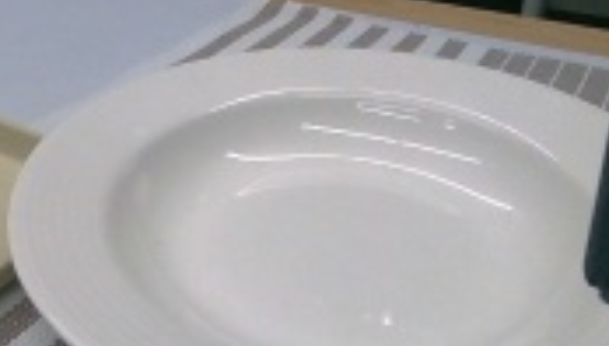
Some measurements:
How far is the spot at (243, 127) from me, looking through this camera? ~308 mm
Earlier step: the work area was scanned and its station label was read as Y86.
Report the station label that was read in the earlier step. Y86
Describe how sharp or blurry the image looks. The image looks soft and slightly blurry, with little fine detail.
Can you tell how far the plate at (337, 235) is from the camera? ~274 mm
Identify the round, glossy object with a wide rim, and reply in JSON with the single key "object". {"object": "plate"}
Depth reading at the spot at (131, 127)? ~284 mm
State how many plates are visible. There is one plate.
